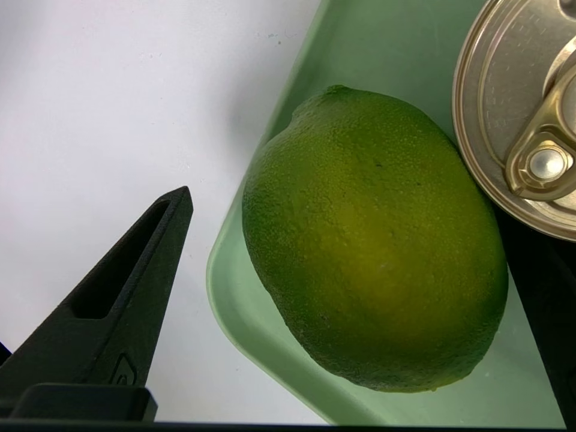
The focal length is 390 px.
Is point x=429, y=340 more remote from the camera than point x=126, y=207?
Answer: no
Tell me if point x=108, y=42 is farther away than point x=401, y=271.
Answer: yes
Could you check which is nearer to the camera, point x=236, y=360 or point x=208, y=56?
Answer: point x=208, y=56
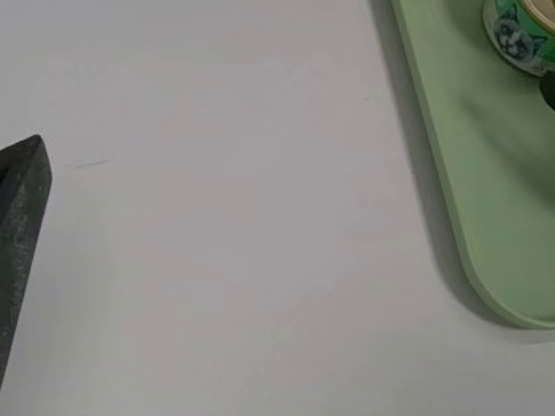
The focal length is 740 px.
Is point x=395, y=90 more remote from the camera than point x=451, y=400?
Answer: yes
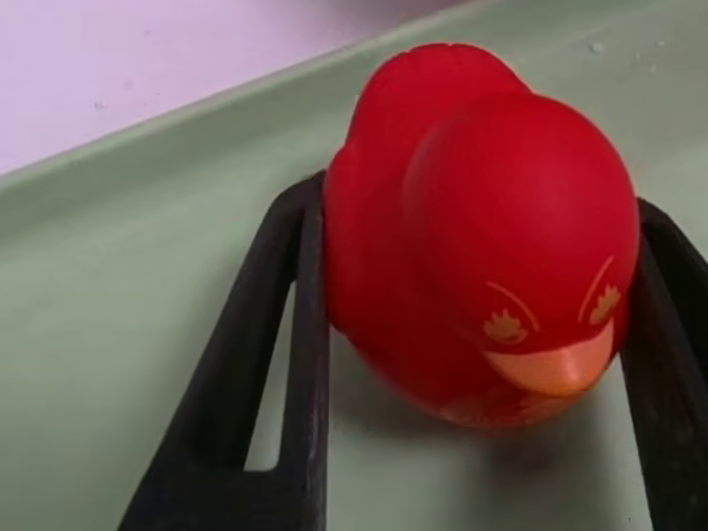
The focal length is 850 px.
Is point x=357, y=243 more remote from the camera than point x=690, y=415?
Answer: yes
